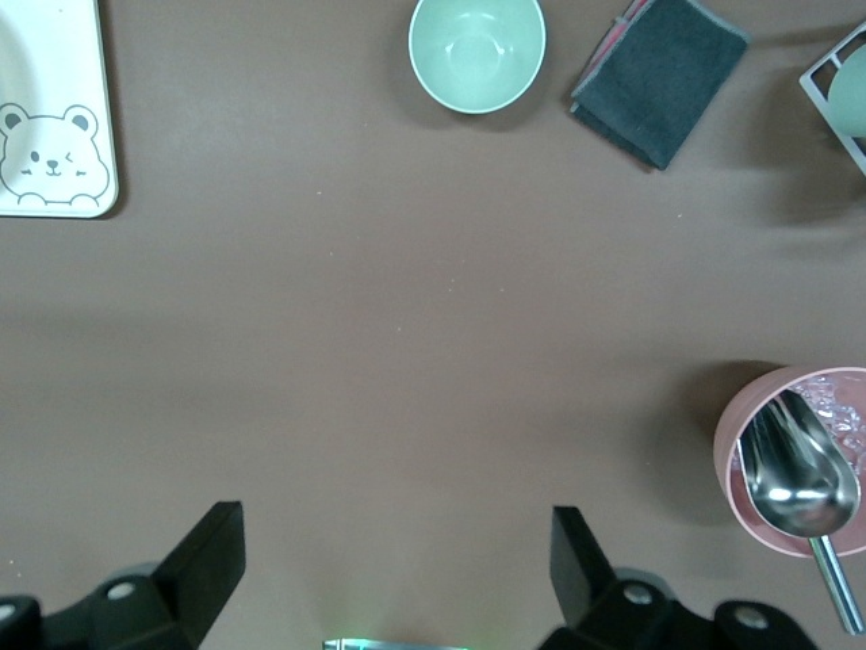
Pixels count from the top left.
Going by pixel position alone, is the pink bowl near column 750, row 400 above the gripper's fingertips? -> Yes
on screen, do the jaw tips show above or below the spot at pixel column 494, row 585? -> Above
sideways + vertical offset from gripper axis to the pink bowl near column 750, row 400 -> Right by 31.1 cm, down by 4.7 cm
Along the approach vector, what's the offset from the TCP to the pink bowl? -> 32.1 cm
